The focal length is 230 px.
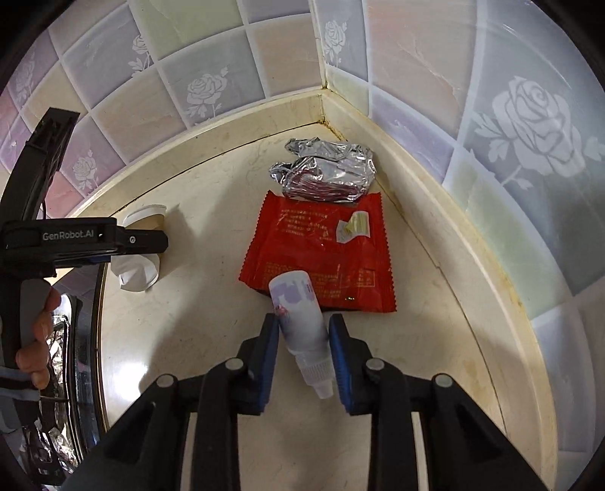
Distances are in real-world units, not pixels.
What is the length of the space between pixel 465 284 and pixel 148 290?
0.797 ft

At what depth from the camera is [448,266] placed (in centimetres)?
12.8

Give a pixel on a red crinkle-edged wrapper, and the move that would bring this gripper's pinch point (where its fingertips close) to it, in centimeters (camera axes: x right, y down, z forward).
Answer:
[321,257], offset (1.1, -3.7, 1.8)

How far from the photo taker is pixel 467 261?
0.359 ft

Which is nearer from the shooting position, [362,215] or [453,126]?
[453,126]

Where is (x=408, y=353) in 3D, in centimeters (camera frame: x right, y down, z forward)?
(6.3, 5.7, 11.9)

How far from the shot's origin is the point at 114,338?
0.153m

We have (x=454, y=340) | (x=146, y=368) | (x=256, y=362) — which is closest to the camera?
(x=256, y=362)

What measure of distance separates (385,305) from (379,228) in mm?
49

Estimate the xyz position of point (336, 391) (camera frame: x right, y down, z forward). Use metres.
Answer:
(0.019, 0.077, 0.117)

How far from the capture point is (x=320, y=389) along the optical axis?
115 mm

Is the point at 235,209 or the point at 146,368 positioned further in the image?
the point at 235,209

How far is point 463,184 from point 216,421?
15.1cm

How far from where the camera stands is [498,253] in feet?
0.295

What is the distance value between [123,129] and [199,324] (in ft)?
0.785

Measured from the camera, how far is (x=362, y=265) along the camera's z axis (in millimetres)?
135

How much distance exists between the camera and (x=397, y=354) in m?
0.120

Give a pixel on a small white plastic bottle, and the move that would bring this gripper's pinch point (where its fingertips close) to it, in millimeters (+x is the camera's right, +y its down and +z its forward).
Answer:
(303, 321), offset (-1, -4, -15)

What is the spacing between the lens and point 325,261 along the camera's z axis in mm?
146
